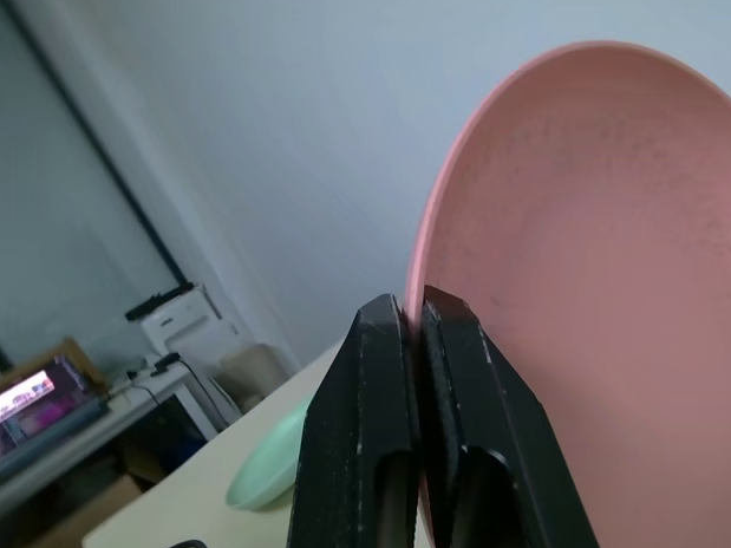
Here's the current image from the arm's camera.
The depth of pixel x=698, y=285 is 6 inches.
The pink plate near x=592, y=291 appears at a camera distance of 5 inches.
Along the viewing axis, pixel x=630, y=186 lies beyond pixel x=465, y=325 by 3 inches.
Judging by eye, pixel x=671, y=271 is 6 inches from the camera.
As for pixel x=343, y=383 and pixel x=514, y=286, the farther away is pixel x=514, y=286.
